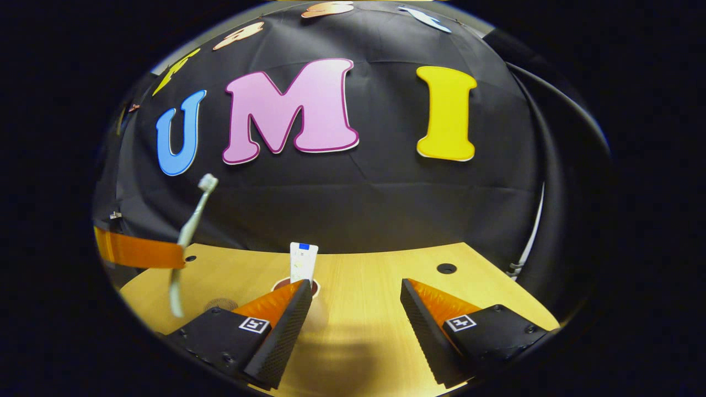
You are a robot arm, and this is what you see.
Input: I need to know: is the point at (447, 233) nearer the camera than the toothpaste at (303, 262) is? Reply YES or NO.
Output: NO
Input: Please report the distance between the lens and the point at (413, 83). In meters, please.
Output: roughly 0.339 m
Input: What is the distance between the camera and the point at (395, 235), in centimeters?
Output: roughly 50.0 cm
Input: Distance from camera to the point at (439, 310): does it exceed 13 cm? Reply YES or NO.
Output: NO
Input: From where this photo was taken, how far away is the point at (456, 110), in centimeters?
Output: roughly 34.5 cm
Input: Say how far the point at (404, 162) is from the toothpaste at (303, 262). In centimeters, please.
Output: roughly 34.5 cm
